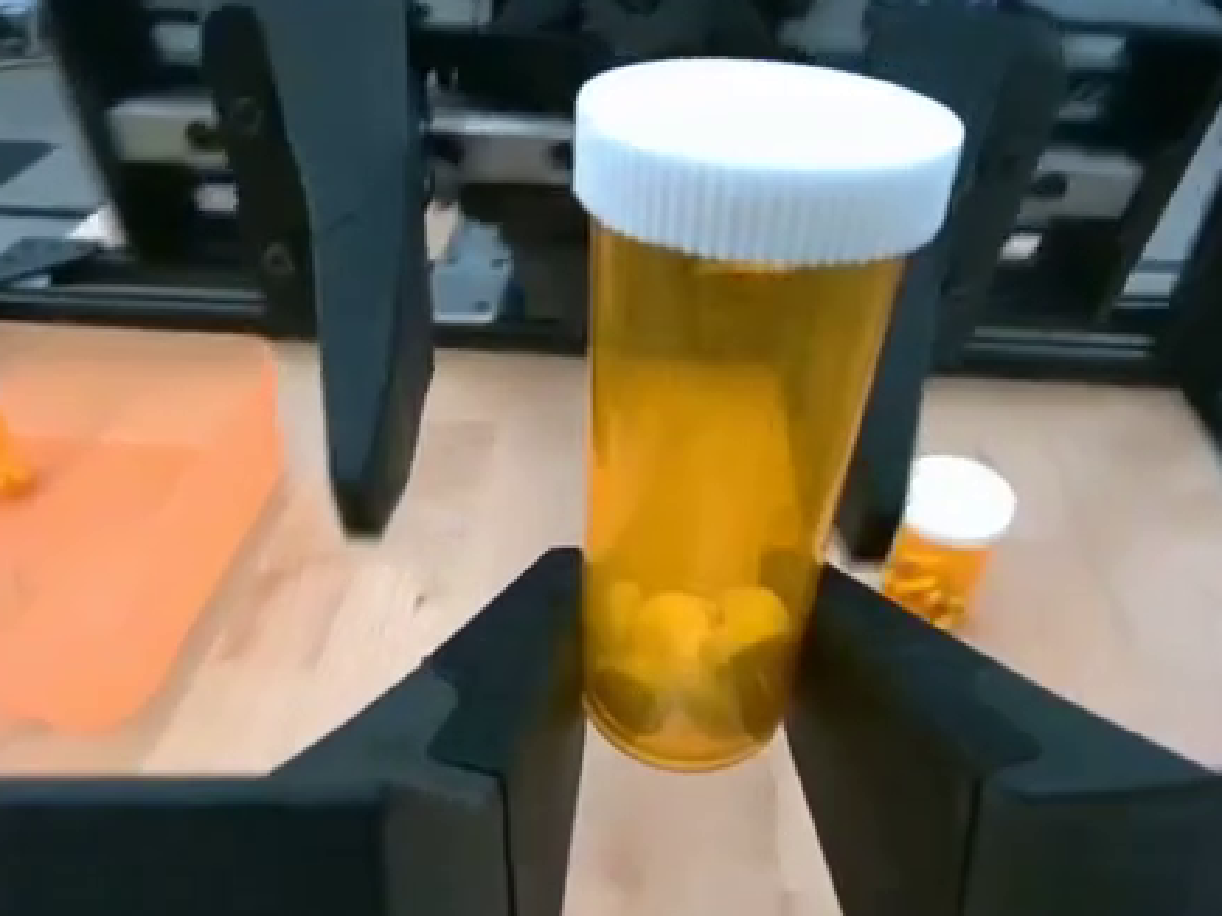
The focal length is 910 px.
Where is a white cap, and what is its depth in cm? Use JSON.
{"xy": [751, 161], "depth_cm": 5.3}
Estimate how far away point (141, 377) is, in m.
0.458
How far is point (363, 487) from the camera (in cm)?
9.0
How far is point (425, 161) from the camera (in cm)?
13.8
